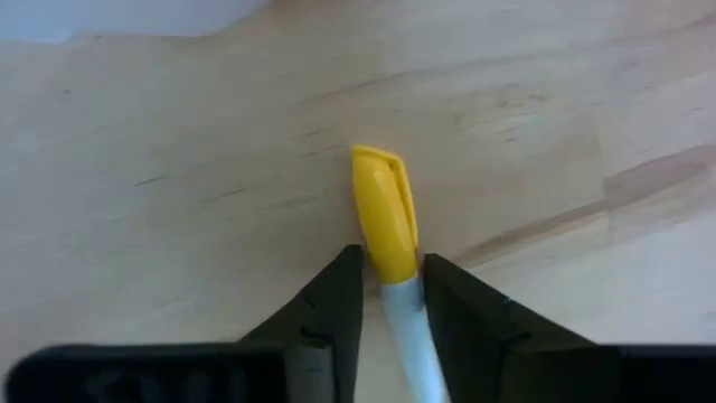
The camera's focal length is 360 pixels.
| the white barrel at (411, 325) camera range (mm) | 102 |
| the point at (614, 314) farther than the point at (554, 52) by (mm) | 24 |
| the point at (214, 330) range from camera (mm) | 108 |
